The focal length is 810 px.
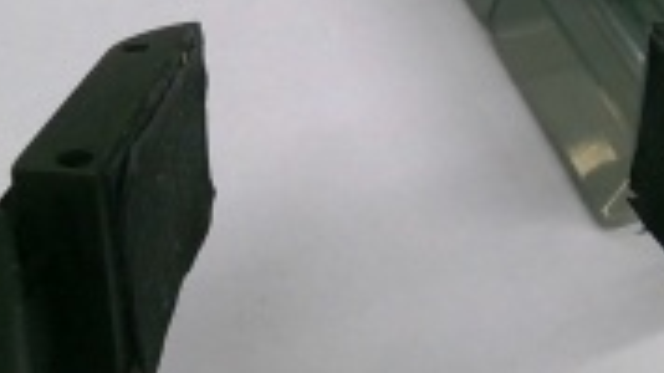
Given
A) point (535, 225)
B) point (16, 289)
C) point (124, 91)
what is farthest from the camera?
point (535, 225)

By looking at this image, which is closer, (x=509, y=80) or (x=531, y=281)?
(x=531, y=281)

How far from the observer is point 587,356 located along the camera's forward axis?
172mm

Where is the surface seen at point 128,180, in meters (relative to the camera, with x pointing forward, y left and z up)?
(0.079, 0.019, 0.001)

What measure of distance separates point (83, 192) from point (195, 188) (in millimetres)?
31

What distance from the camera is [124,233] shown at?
0.079 m

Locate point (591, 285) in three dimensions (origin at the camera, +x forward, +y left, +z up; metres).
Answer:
(0.181, -0.058, -0.022)

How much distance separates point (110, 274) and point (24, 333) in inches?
0.59

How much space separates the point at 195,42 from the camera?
0.344 feet

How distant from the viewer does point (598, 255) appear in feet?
0.606

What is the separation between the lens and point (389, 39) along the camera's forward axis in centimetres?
21.1

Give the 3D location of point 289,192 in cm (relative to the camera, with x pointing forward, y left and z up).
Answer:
(18.5, 0.9, -0.1)

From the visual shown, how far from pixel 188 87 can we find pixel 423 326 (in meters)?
0.091

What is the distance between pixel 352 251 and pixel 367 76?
4.9 centimetres

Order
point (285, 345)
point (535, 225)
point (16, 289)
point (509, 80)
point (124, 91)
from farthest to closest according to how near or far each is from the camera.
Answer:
point (509, 80), point (535, 225), point (285, 345), point (124, 91), point (16, 289)

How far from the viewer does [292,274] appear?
174 mm

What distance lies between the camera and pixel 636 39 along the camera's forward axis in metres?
0.159

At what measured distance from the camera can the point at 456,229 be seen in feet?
0.605

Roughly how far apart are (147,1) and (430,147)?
8.2 centimetres

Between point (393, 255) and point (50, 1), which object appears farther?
point (50, 1)

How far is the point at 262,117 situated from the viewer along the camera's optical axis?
0.194m

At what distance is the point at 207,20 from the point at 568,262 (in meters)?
0.107
